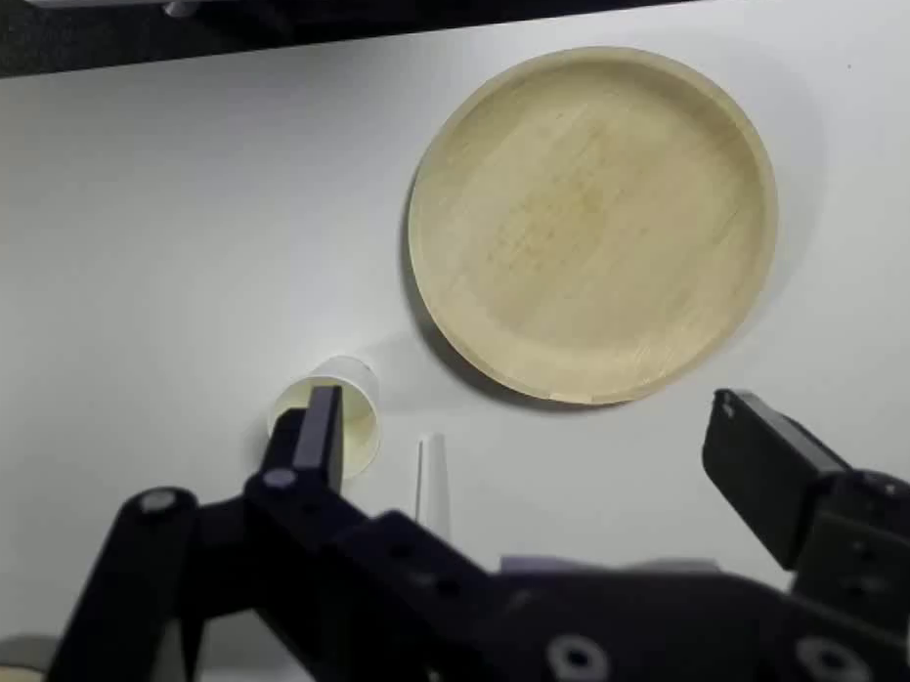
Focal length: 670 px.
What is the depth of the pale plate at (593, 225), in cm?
44.6
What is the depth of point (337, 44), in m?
0.475
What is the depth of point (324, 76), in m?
0.482
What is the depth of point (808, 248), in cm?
47.9
